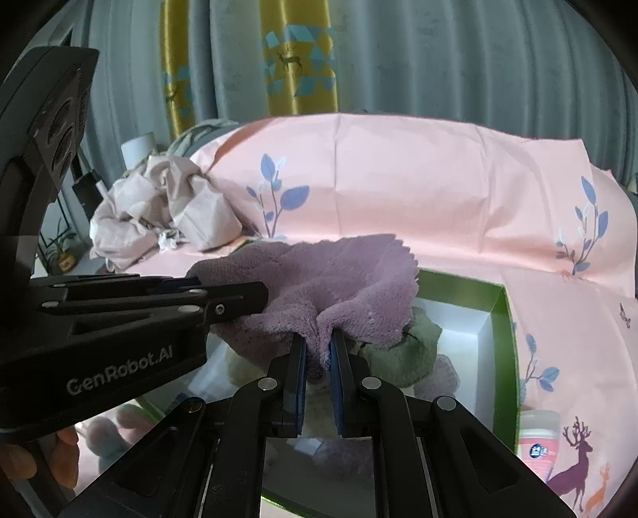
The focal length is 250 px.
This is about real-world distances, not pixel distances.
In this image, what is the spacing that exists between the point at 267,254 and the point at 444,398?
13.3 centimetres

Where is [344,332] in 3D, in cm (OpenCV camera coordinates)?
(1.3, 2.8, 11.3)

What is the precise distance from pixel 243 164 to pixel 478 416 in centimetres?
48.8

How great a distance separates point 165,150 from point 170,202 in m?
0.816

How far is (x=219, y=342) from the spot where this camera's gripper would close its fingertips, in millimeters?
158

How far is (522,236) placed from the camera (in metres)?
0.297

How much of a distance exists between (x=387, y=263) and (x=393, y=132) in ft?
0.975

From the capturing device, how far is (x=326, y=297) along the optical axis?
13.9 centimetres

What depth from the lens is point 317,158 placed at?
1.207 feet

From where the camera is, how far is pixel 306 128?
0.376m

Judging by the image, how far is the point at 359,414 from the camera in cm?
6.8

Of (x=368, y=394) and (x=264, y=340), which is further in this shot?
(x=264, y=340)

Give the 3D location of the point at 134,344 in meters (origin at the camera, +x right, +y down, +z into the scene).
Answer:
(-0.042, 0.017, 0.044)

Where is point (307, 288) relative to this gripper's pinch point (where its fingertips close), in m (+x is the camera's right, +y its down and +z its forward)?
(-0.006, -0.028, 0.009)

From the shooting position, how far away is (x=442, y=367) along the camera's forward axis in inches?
6.40

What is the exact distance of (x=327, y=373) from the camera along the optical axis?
0.349 ft

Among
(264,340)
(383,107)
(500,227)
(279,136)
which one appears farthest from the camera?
(383,107)

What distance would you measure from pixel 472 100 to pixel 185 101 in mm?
1069

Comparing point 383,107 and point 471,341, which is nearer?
point 471,341

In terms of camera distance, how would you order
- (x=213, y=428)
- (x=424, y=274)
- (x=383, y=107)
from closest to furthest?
(x=213, y=428), (x=424, y=274), (x=383, y=107)

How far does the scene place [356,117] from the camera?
1.185 feet

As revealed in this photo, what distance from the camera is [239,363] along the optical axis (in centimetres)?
19.9

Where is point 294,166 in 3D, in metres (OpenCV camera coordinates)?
(-0.036, -0.177, 0.380)

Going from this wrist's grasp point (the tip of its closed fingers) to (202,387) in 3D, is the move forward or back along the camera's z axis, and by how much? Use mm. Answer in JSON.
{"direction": "forward", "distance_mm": 70}

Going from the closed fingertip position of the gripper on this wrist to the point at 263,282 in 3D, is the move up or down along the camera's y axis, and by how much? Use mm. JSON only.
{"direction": "up", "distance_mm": 31}

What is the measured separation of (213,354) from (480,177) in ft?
1.425

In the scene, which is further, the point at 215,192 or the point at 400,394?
the point at 215,192
